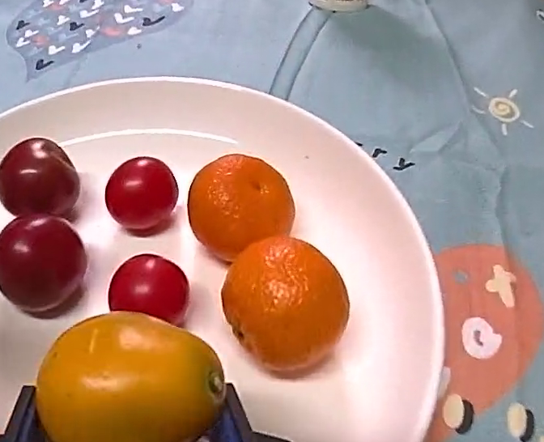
Which is farther out, the spot at pixel 380,133 or the spot at pixel 290,38? spot at pixel 290,38
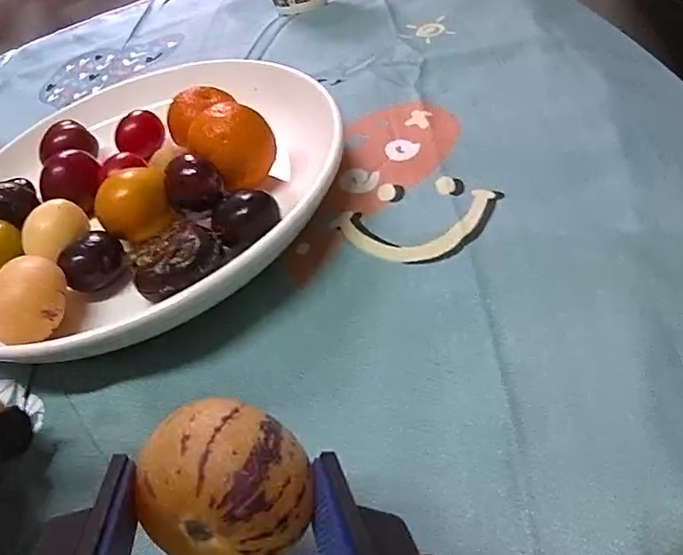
Which is farther out, the spot at pixel 296,102 or the spot at pixel 275,23? spot at pixel 275,23
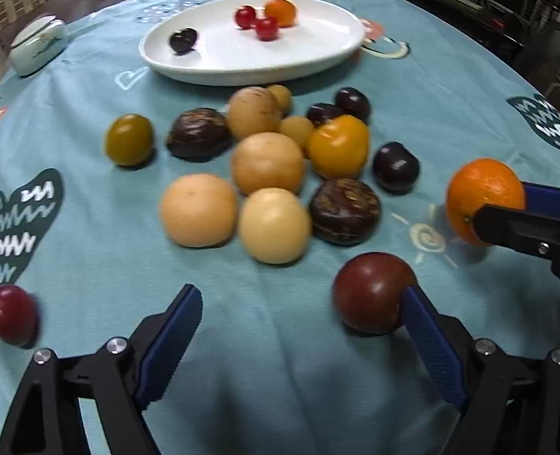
Which is farther out, the spot at pixel 424,299 or the spot at pixel 127,203? spot at pixel 127,203
